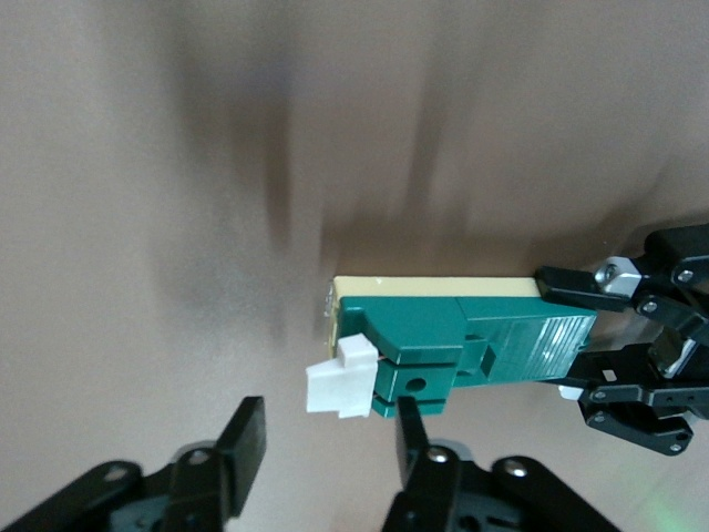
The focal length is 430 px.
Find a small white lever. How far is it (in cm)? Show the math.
Position in the image: (338, 389)
Endpoints: (307, 376), (376, 376)
Apparent size = 376 - 307 = 69 px
Real size ≈ 2.7 cm
Depth = focal length × real size / apparent size = 430 × 2.7 / 69 = 16.8 cm
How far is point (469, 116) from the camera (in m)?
0.165
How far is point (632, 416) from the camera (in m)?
0.231
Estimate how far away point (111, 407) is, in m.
0.218
